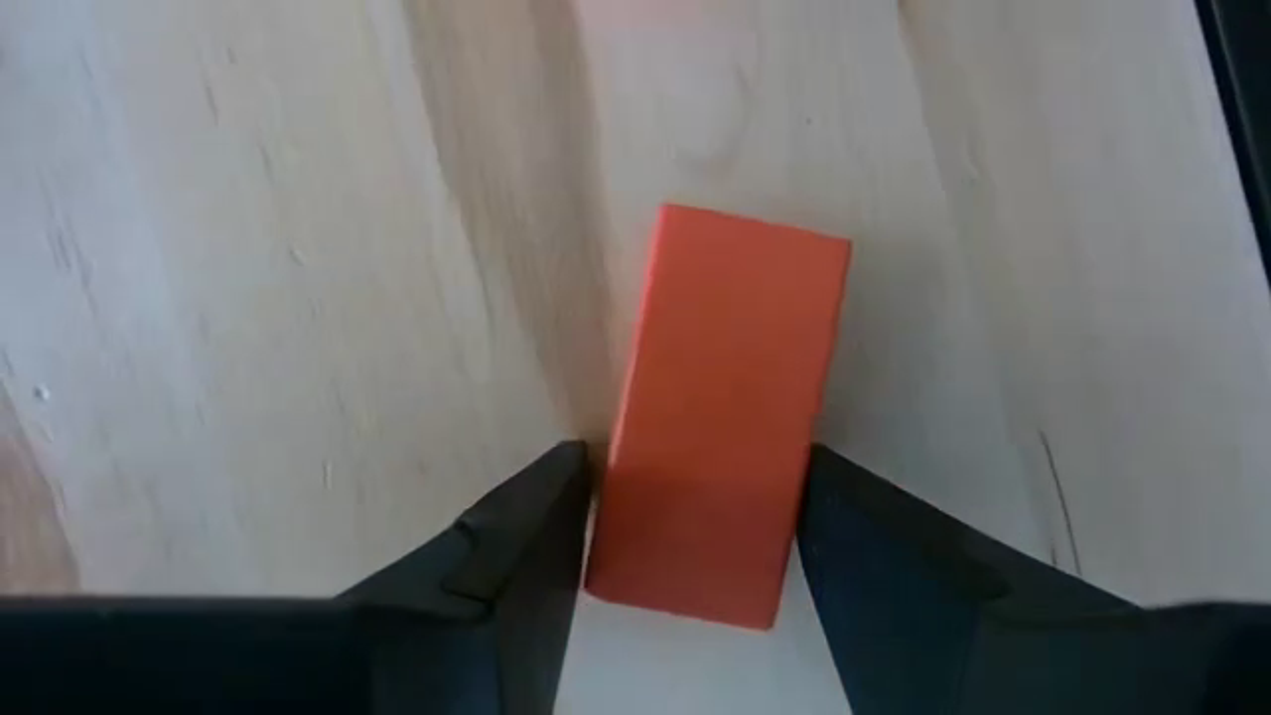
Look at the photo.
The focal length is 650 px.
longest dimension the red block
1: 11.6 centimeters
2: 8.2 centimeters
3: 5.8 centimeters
3: 5.8 centimeters
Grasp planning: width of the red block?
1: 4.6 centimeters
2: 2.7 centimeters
2: 2.7 centimeters
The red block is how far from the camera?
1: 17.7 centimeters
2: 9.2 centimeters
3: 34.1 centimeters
2: 9.2 centimeters
